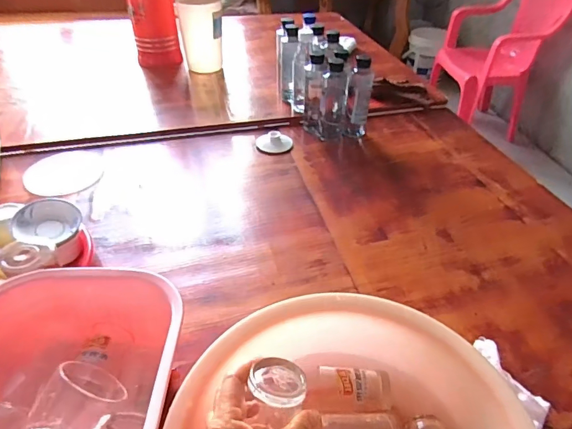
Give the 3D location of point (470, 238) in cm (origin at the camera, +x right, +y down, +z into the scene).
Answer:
(31.3, 4.0, 70.1)

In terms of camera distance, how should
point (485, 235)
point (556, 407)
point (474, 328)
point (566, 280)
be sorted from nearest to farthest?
point (556, 407) → point (474, 328) → point (566, 280) → point (485, 235)

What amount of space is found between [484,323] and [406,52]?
2135 mm

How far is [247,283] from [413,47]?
2.10 m

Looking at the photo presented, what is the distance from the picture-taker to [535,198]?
0.81 m

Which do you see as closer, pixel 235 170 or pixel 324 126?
pixel 235 170

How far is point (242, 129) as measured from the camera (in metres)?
1.00

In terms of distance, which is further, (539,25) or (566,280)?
(539,25)

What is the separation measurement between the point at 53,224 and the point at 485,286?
672mm

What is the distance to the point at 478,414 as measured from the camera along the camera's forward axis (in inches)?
15.86

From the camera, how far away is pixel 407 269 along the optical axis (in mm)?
646

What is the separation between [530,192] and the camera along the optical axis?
2.710ft

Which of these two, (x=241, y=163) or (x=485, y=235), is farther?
(x=241, y=163)

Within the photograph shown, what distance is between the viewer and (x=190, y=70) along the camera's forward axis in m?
1.23

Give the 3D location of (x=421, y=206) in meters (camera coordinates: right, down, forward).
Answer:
(0.251, -0.015, 0.772)

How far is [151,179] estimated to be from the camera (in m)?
0.85

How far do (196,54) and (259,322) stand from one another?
95.8 centimetres

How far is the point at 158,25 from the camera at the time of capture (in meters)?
1.20

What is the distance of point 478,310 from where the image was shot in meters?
0.59

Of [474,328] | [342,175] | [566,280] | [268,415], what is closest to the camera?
[268,415]

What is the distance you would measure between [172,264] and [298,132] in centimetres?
51.8

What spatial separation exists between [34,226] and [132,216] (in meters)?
0.17

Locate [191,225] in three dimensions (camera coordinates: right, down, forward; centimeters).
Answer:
(-16.9, 2.0, 74.7)
